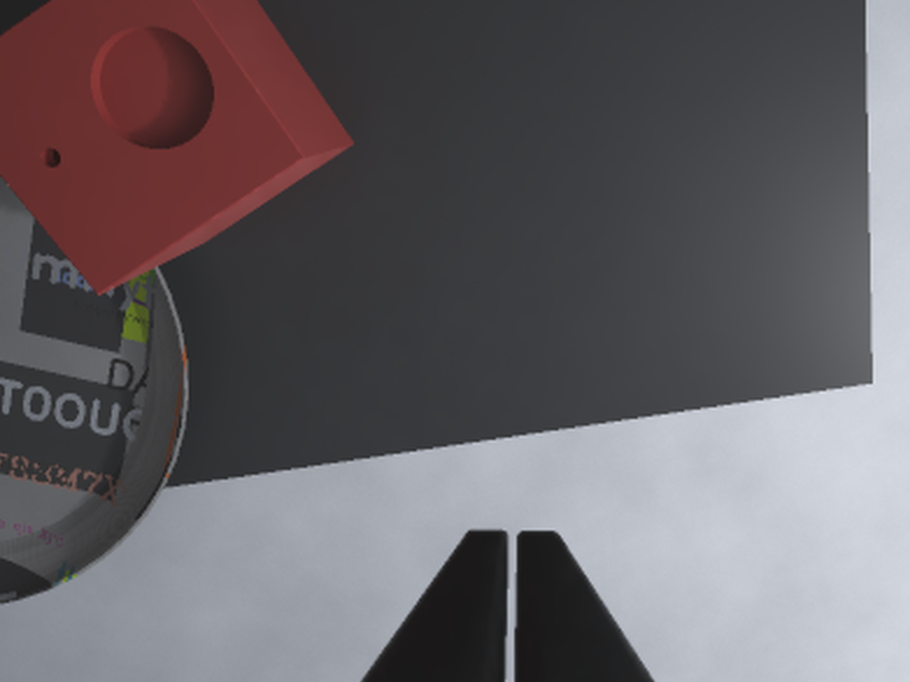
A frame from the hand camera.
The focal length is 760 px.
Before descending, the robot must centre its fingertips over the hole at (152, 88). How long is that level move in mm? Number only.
100
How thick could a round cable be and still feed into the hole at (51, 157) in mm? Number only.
4
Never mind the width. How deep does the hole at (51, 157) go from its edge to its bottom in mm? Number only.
5
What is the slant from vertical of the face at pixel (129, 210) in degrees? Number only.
90
